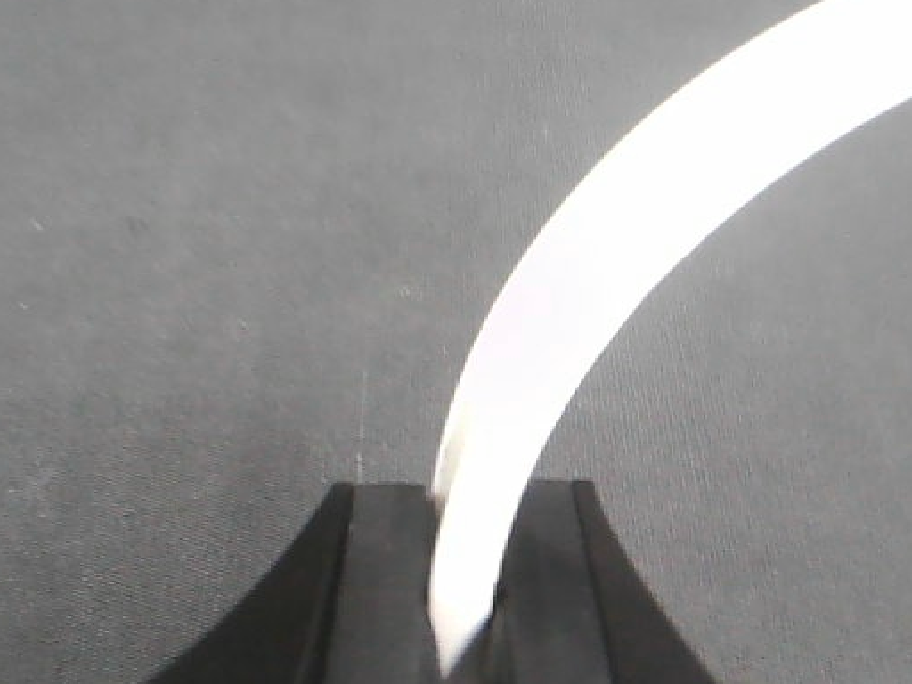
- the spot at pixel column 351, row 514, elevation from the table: 23.9 cm.
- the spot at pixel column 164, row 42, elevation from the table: 0.0 cm.
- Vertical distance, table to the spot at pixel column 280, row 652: 25.3 cm.
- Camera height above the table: 33.7 cm.
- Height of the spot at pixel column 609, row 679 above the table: 25.6 cm.
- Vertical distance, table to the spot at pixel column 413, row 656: 24.9 cm.
